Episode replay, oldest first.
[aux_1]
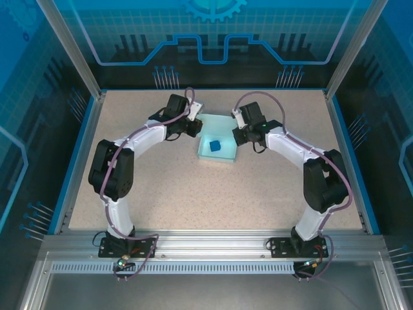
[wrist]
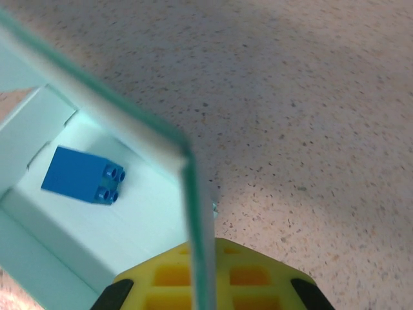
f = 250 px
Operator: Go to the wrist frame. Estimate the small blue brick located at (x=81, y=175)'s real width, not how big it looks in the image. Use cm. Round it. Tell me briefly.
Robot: The width across the small blue brick located at (x=81, y=175) works out to 3 centimetres.
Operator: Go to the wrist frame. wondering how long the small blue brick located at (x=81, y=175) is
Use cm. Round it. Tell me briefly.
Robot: End to end, the small blue brick located at (x=81, y=175) spans about 5 centimetres.
